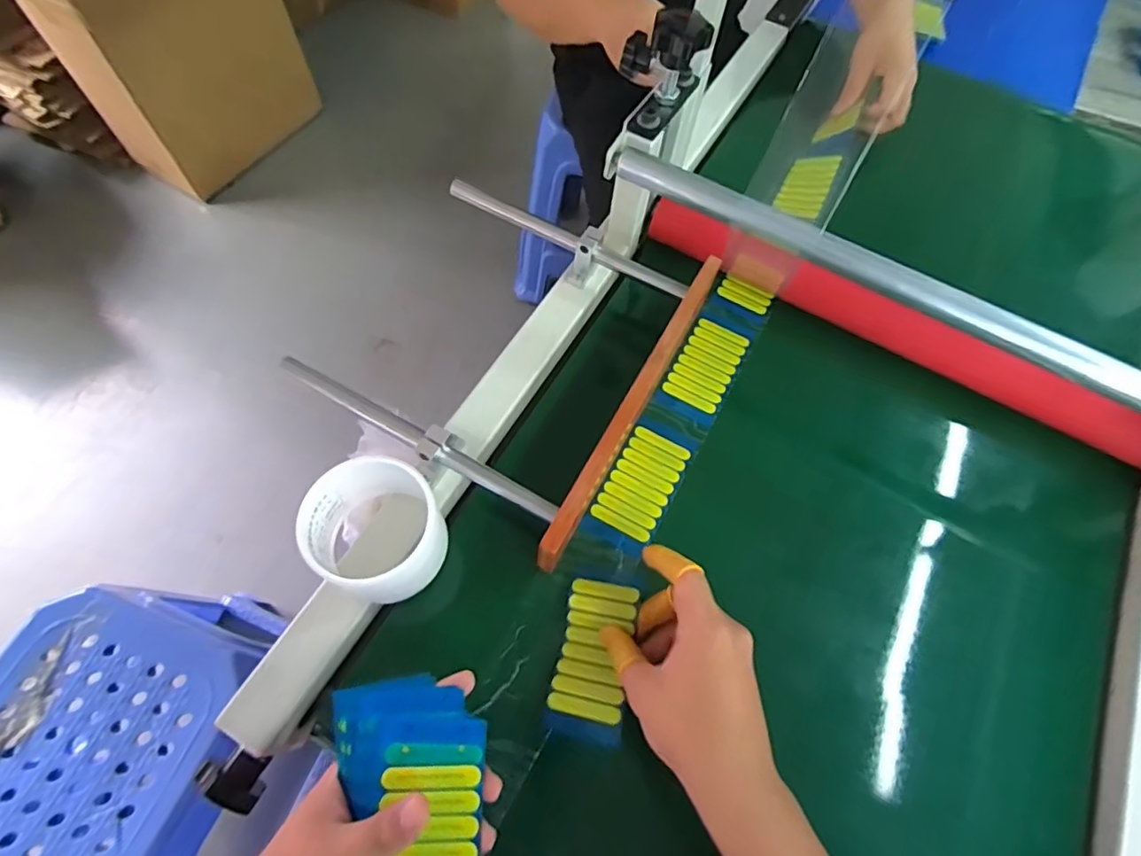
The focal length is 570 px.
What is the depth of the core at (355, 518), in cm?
40.4
